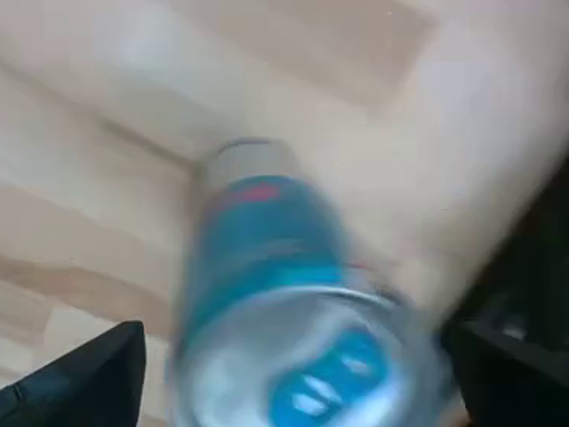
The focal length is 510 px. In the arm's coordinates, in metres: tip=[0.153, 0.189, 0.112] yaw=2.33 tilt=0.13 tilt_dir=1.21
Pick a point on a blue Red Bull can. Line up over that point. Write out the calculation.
Blue Red Bull can: pixel (306, 368)
Spot straight below the gripper: (312, 346)
Error right in the image ≈ -0.004 m
Error up in the image ≈ 0.006 m (measured in the arm's xy plane; from this camera angle, the point appears below the landing spot)
Image right, in the arm's axes = (cos(yaw), sin(yaw)) = (cos(2.33), sin(2.33)) = (-0.688, 0.725)
Image up, in the arm's axes = (-sin(yaw), cos(yaw)) = (-0.725, -0.688)
Move = error right · image right + error up · image up = -0.004 · (-0.688, 0.725) + 0.006 · (-0.725, -0.688) = (-0.002, -0.007) m
Target = tip + move = (0.153, 0.189) + (-0.002, -0.007) = (0.151, 0.182) m
Length of the move = √((-0.002)² + (-0.007)²) = 0.007 m
Lined up to begin with (within 0.02 m)? 0.007 < 0.02, so yes
